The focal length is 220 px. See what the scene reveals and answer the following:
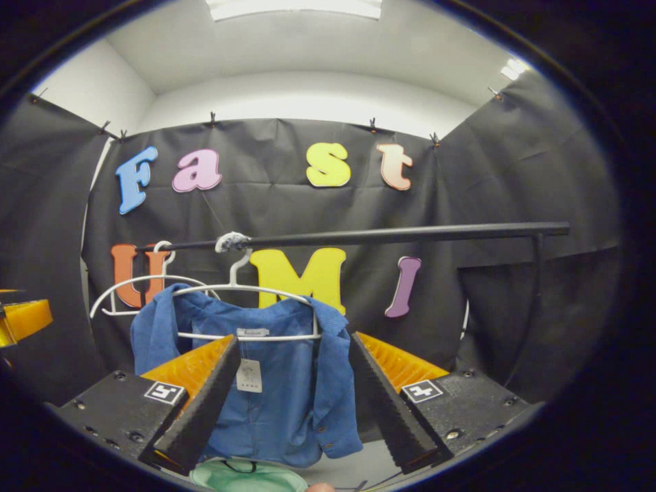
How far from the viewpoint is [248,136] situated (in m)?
0.800

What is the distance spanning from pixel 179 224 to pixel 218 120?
617mm

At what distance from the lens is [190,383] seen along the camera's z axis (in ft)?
0.227

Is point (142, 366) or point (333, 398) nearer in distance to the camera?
point (142, 366)

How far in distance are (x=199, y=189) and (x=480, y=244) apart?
116.0 cm

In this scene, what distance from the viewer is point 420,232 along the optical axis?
0.693 feet

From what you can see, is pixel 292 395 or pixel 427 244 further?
pixel 427 244

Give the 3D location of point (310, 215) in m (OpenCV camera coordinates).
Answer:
(-0.062, -0.127, 0.799)

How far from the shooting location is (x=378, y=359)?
11.5 centimetres

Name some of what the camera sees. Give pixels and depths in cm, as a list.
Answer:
- black rail (387, 235): 22.5 cm
- blue shirt (278, 383): 30.4 cm

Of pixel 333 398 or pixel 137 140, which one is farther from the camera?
pixel 137 140

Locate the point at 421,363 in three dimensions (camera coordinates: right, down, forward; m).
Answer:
(0.055, 0.071, 0.097)

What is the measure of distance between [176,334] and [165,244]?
239 millimetres

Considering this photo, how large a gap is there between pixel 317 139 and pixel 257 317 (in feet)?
2.846

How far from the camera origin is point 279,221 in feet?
2.522

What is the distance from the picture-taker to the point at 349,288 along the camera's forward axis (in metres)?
0.807

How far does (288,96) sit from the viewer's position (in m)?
1.310

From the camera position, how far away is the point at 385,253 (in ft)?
2.837
